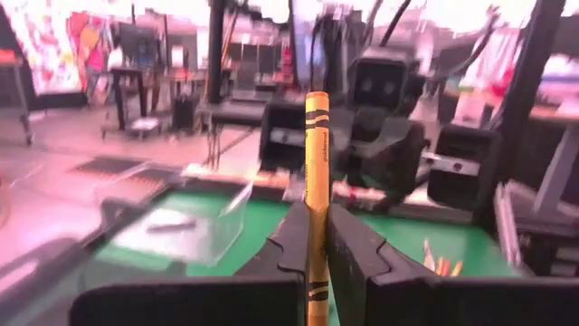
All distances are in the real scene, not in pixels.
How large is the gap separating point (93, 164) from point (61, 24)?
9.778 feet

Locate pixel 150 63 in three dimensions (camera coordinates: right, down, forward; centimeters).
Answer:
(-193.0, -138.7, 396.9)

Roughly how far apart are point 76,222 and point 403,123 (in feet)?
8.266

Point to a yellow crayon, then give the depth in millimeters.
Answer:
(316, 155), 99 millimeters

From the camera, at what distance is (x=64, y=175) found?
2.807m

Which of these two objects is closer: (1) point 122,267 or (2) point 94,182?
(1) point 122,267

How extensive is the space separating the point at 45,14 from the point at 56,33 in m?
0.269

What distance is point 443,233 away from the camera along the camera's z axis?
607 mm

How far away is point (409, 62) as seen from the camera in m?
0.244

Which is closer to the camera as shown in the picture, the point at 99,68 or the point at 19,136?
the point at 19,136

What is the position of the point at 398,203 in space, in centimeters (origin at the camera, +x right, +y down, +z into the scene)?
(24.6, 8.7, 67.6)

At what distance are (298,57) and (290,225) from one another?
3.119ft

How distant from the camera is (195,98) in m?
4.451

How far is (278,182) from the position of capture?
2.570 feet

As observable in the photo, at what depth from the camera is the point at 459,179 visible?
0.240 metres

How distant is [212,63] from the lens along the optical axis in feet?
3.405

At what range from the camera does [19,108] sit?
3458 mm
